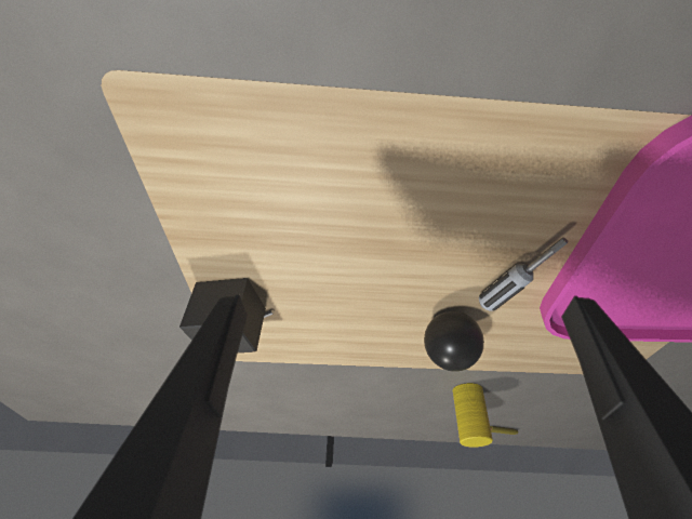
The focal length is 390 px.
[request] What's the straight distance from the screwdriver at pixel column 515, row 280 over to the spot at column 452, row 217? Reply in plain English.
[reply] ~6.7 cm
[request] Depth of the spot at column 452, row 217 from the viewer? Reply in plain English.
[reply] 23.6 cm from the camera.
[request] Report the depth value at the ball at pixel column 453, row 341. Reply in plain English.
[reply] 28.0 cm.
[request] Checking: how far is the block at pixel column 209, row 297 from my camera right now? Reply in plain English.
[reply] Somewhere near 28.1 cm.
